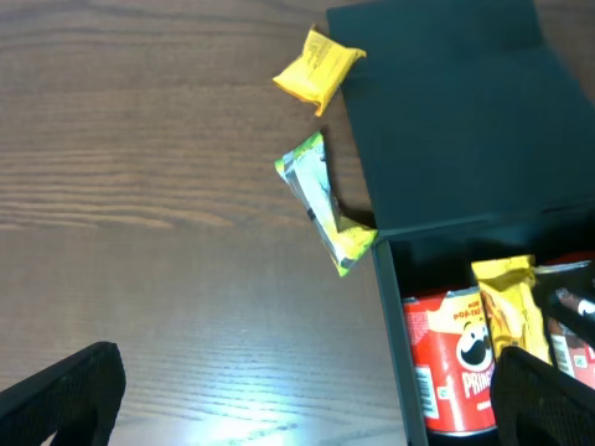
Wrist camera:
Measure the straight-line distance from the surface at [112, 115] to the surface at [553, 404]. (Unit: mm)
Around 437 millimetres
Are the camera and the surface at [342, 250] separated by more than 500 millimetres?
No
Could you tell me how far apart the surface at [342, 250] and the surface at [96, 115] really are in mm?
Around 287 millimetres
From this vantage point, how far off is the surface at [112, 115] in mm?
Around 411 millimetres
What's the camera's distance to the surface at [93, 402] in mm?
Around 84 millimetres
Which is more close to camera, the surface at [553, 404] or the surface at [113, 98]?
The surface at [553, 404]
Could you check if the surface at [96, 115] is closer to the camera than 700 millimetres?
Yes
